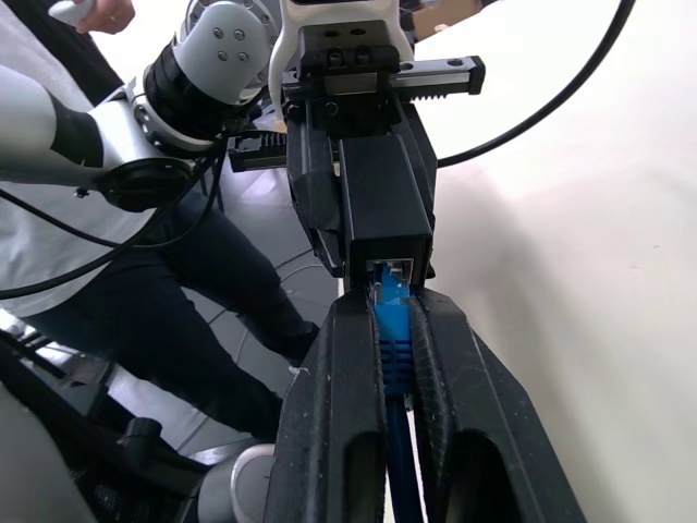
What's the 3D distance the spot at <389, 29> to the small matte-black box at <384, 204>?

Around 3.3 in

Please tell me the depth of the spot at <124, 323> as seen from the camera.

Around 25.8 in

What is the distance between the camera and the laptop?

I can't answer that: there isn't a laptop in the photo.

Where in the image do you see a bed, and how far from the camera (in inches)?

This image doesn't seem to have a bed in it.

